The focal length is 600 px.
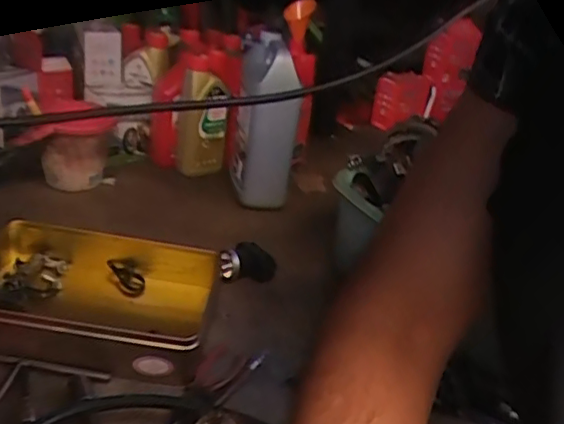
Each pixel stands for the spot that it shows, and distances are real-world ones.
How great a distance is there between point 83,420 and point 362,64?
70.04 inches

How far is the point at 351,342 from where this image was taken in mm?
331

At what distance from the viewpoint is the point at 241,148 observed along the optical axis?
3.902ft

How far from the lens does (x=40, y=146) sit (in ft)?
3.664

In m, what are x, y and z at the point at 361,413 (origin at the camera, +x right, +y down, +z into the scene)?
(0.042, 0.107, 0.317)

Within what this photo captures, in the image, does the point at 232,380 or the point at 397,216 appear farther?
the point at 232,380

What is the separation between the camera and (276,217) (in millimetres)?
1262

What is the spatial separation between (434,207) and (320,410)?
0.125 m

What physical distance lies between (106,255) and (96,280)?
0.133 feet

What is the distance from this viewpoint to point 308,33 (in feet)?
5.556

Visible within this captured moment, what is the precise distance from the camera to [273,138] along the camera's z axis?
1.134 meters

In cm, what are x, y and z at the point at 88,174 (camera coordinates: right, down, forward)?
(-41.8, -8.1, 128.4)

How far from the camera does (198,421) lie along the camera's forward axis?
61.9 cm

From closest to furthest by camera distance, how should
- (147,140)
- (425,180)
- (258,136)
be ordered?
1. (425,180)
2. (258,136)
3. (147,140)

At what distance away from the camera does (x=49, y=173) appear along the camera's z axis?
1.248 meters

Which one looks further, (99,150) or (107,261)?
(99,150)

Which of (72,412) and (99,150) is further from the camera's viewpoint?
(99,150)

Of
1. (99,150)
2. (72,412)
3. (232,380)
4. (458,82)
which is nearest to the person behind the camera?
(72,412)

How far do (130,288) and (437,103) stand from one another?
1299 millimetres

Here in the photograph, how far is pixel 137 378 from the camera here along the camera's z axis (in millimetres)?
697

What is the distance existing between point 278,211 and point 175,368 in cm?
61.3

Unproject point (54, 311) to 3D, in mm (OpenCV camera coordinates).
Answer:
(-327, 143, 855)

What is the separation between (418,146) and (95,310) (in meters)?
0.527
